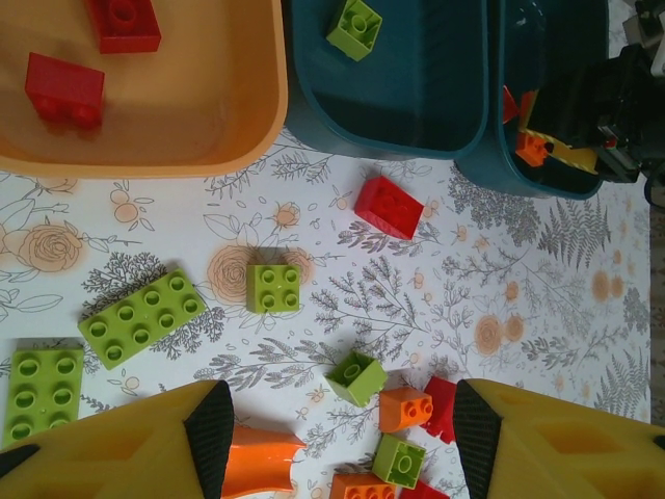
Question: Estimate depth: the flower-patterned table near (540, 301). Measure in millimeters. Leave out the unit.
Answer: 444

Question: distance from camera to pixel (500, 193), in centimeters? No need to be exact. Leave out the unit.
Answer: 42

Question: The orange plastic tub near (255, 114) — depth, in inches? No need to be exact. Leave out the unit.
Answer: 10

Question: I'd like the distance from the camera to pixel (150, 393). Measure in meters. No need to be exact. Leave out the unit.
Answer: 0.25

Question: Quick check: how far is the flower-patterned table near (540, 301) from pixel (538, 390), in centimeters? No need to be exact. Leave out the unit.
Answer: 10

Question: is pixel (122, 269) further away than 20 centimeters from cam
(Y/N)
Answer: Y.

